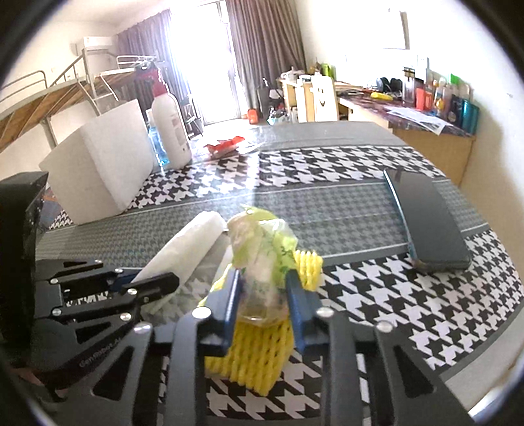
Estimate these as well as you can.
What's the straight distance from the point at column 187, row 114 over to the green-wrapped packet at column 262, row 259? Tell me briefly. About 325.3 centimetres.
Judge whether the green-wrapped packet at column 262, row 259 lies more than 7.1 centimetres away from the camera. Yes
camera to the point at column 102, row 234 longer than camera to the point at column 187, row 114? No
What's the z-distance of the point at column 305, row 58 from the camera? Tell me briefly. Estimated at 249.9 centimetres.
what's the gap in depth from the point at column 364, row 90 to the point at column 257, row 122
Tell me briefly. 209.4 centimetres more distance.
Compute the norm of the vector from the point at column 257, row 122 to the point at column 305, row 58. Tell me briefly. roughly 150.1 centimetres
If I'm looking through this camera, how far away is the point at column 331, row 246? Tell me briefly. The camera is 16.8 centimetres from the point at column 331, row 246.
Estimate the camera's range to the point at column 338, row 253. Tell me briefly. About 16.2 centimetres from the camera.
